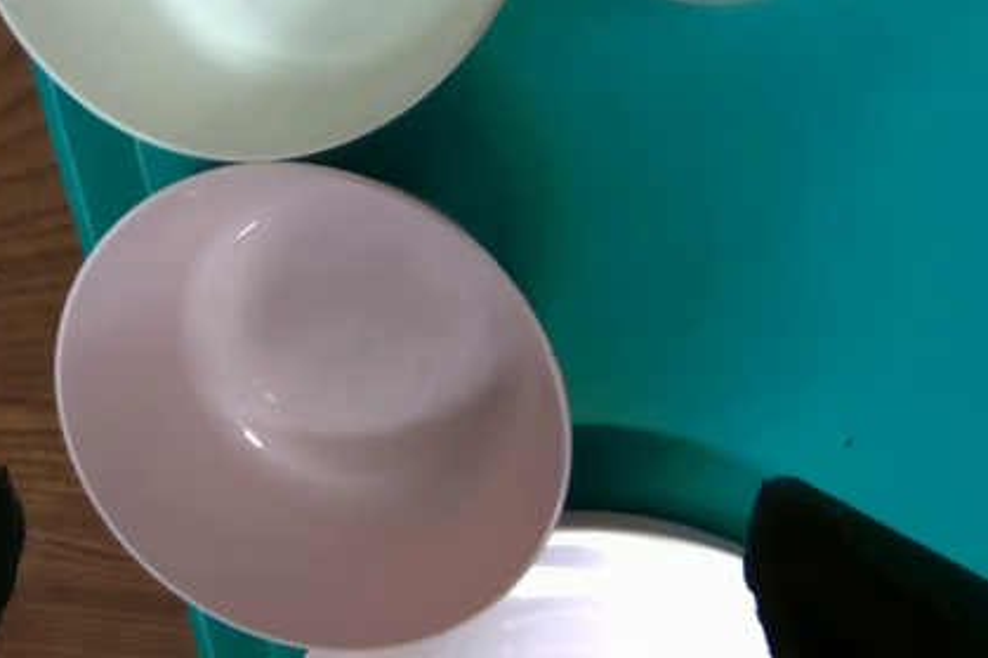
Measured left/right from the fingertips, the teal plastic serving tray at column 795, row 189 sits 9.8 centimeters to the right.
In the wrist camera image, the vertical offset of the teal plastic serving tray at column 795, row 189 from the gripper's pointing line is 0.2 centimeters up.
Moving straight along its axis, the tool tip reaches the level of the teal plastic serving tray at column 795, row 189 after 9.8 centimeters.
